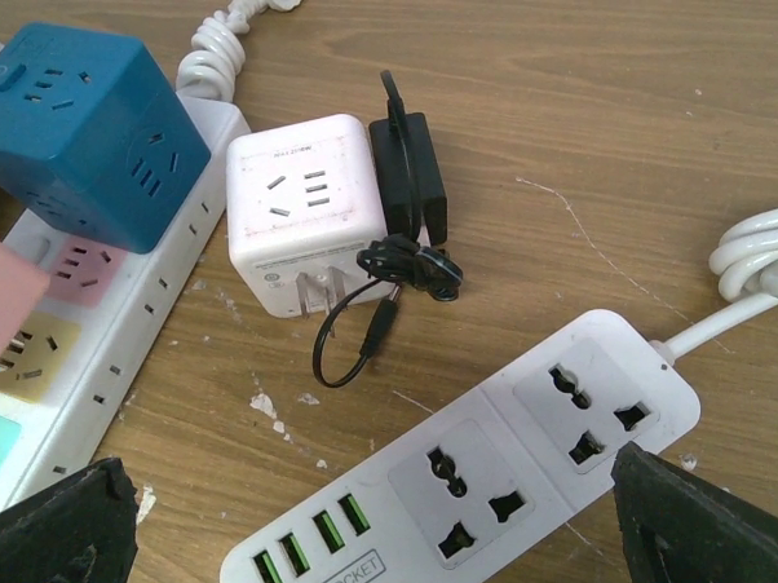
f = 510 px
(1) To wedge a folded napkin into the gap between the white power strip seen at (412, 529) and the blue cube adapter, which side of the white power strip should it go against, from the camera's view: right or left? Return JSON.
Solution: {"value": "left"}
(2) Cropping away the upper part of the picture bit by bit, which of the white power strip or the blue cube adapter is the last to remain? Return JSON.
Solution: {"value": "the white power strip"}
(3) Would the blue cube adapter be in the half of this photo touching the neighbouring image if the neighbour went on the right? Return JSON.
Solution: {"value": "no"}
